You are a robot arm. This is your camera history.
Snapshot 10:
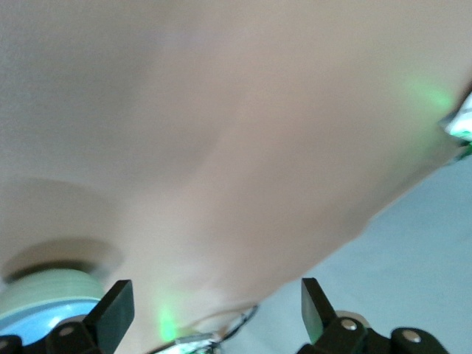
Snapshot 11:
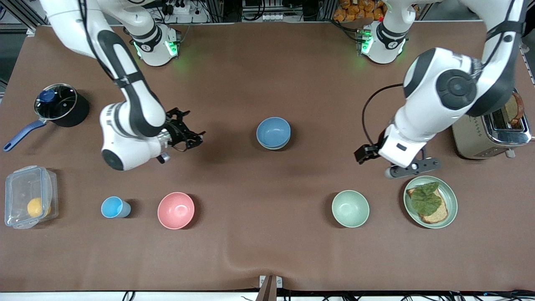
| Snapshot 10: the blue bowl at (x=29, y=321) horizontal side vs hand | Left |
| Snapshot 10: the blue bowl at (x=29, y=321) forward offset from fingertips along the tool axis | 12.8 cm |
